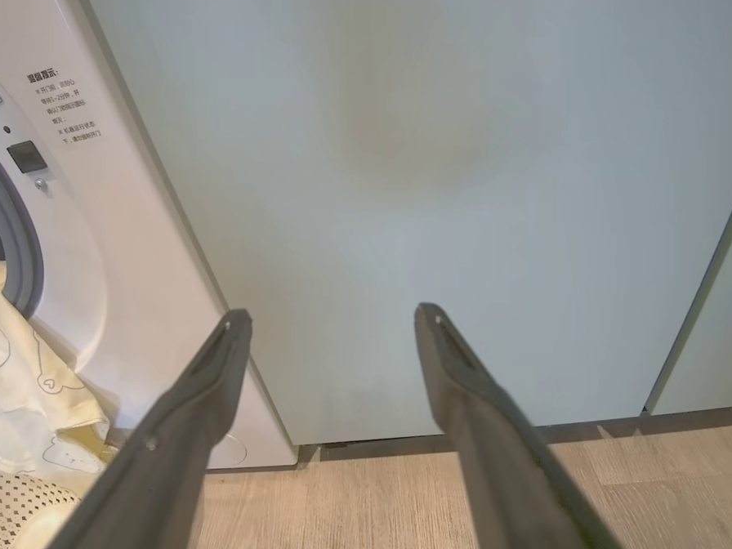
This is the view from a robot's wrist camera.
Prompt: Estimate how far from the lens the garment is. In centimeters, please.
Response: approximately 39.8 centimeters

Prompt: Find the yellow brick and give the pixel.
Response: I can't spot any yellow brick.

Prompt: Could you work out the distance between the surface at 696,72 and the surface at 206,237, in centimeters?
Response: approximately 35.7 centimeters

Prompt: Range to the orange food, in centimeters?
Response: The camera can't see the orange food from here.

